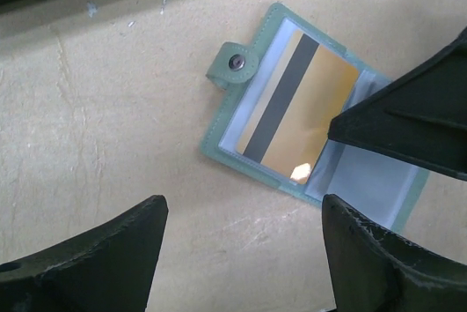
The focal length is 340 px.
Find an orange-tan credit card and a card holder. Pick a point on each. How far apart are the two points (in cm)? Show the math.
Orange-tan credit card: pixel (309, 86), depth ≈ 23.2 cm
Card holder: pixel (291, 80), depth ≈ 22.9 cm
Gap across the image ≈ 1.3 cm
Depth gap = 23.2 - 22.9 = 0.3 cm
Total distance = sqrt(gap across the image^2 + depth gap^2) = sqrt(1.3^2 + 0.3^2) = 1.3 cm
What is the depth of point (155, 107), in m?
0.210
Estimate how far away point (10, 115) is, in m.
0.192
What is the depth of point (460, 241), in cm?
27.0
